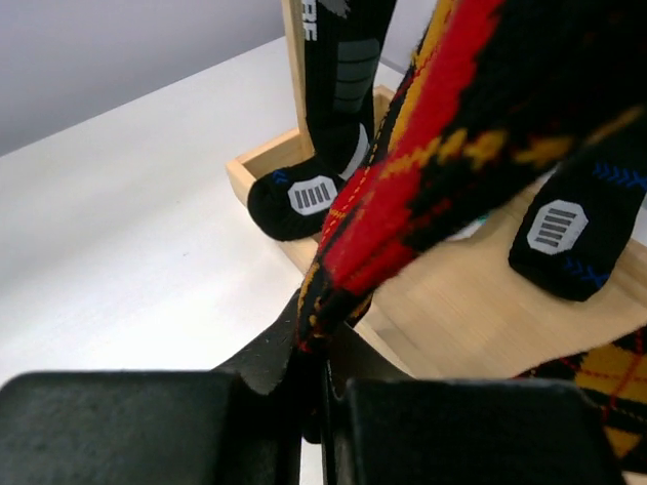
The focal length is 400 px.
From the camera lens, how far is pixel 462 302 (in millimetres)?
376

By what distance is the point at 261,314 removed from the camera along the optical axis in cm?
38.9

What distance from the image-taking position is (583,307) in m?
0.363

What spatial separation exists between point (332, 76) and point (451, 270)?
219 millimetres

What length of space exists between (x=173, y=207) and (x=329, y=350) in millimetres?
445

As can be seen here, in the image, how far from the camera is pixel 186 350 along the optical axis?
1.220ft

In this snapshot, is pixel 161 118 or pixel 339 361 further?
pixel 161 118

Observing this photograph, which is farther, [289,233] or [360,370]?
[289,233]

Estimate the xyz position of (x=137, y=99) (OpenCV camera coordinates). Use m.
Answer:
(-0.303, -0.232, 0.651)

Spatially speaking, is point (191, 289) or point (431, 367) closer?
point (431, 367)

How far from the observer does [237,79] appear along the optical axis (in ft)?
2.181

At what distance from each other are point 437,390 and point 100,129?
69.6 centimetres

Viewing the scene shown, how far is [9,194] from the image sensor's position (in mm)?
529

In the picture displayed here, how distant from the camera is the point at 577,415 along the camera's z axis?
0.033 meters

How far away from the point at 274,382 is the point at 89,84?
76.2 centimetres

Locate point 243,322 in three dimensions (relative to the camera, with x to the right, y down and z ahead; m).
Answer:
(-0.077, 0.077, 0.385)

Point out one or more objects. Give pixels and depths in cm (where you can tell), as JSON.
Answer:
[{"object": "argyle sock", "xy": [423, 169]}, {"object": "wooden rack", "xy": [455, 293], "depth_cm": 38.3}]

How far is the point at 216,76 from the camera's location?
2.222 feet
